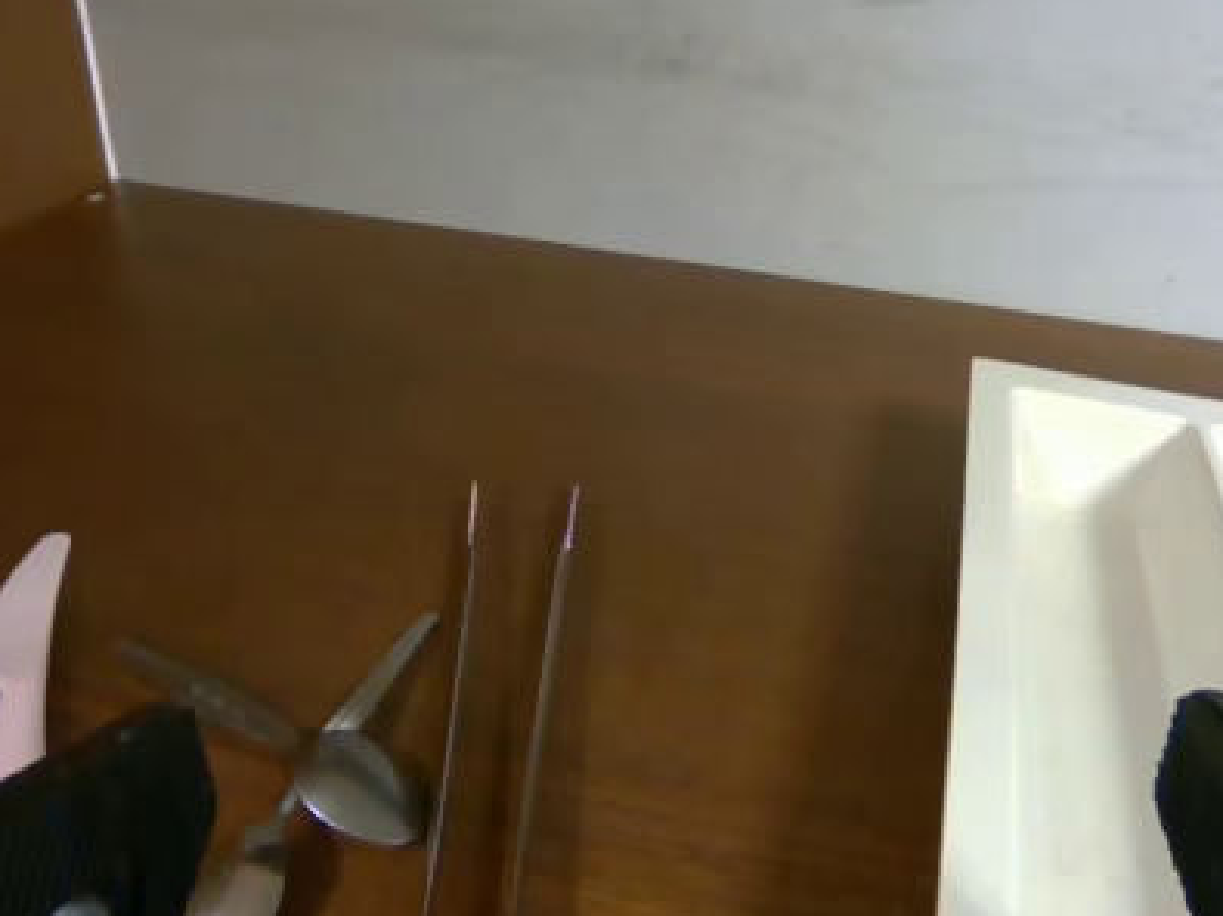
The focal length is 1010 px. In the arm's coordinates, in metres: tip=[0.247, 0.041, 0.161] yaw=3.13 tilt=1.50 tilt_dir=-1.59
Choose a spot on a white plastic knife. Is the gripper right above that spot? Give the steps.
White plastic knife: at (13, 642)
Spot straight below the gripper: below the image
Gap right in the image ~ -0.207 m
Gap up in the image ~ 0.174 m
Image right, in the arm's axes = (cos(yaw), sin(yaw)) = (cos(3.13), sin(3.13)) = (-1.000, 0.012)
Image up, in the arm's axes = (-sin(yaw), cos(yaw)) = (-0.012, -1.000)
Move = gap right * image right + gap up * image up = -0.207 * (-1.000, 0.012) + 0.174 * (-0.012, -1.000) = (0.205, -0.176) m
Target = tip + move = (0.247, 0.041) + (0.205, -0.176) = (0.452, -0.135) m
Length of the move = sqrt(0.205**2 + (-0.176)**2) = 0.270 m
Lined up (within 0.02 m)? 0.270 >= 0.02, so no
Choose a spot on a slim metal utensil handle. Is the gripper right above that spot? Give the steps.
Slim metal utensil handle: at (555, 611)
Spot straight below the gripper: below the image
Gap right in the image ~ -0.035 m
Gap up in the image ~ 0.205 m
Image right, in the arm's axes = (cos(yaw), sin(yaw)) = (cos(3.13), sin(3.13)) = (-1.000, 0.012)
Image up, in the arm's axes = (-sin(yaw), cos(yaw)) = (-0.012, -1.000)
Move = gap right * image right + gap up * image up = -0.035 * (-1.000, 0.012) + 0.205 * (-0.012, -1.000) = (0.033, -0.205) m
Target = tip + move = (0.247, 0.041) + (0.033, -0.205) = (0.280, -0.164) m
Length of the move = sqrt(0.033**2 + (-0.205)**2) = 0.208 m
Lined up (within 0.02 m)? 0.208 >= 0.02, so no
